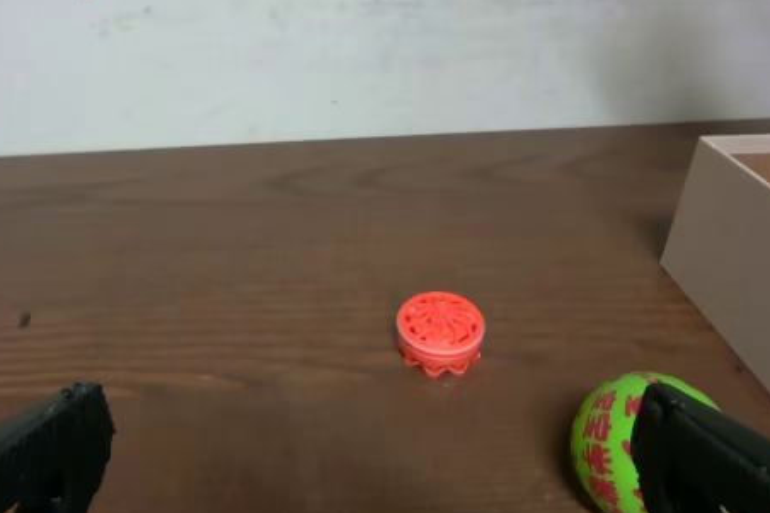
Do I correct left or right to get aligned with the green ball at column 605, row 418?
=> Right.
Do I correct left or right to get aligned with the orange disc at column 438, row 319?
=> Right.
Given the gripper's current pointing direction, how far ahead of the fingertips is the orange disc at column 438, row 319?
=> 20 centimetres.
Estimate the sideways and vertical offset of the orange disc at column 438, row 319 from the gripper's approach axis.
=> Right by 5 centimetres, down by 13 centimetres.
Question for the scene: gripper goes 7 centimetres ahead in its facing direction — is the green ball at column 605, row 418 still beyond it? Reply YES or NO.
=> YES.
